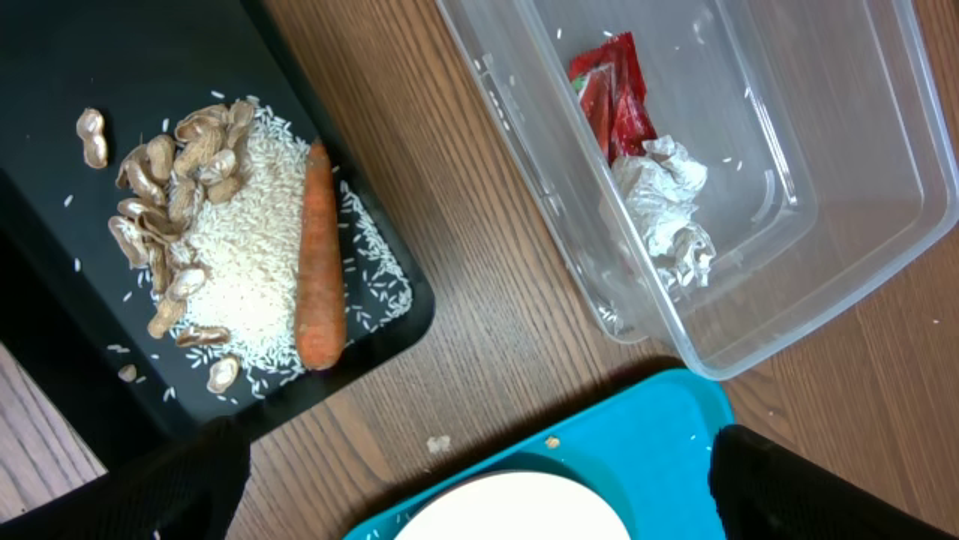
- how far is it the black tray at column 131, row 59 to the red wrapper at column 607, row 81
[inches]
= 10.3
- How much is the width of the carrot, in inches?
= 0.8
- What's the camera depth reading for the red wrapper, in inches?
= 11.4
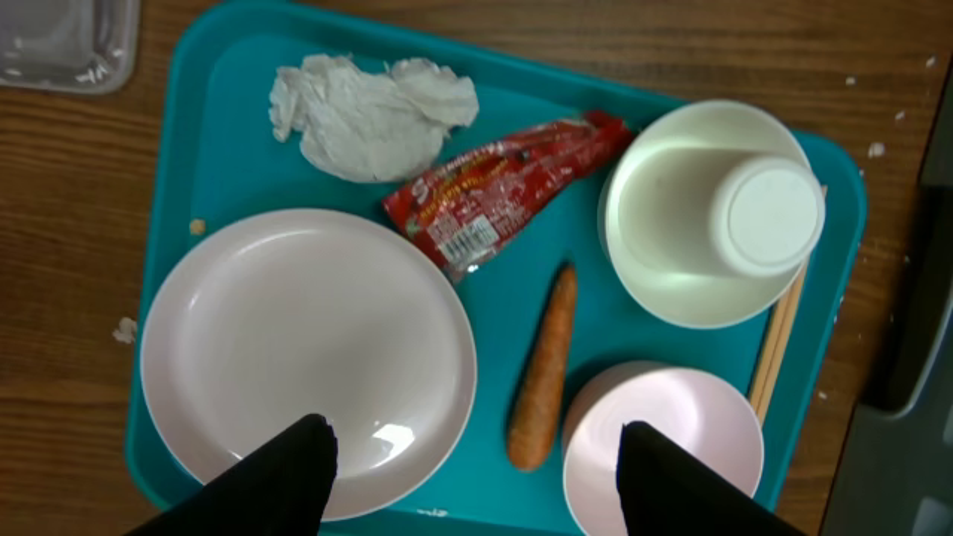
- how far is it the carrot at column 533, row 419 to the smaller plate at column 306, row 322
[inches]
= 5.7
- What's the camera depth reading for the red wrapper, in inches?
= 10.4
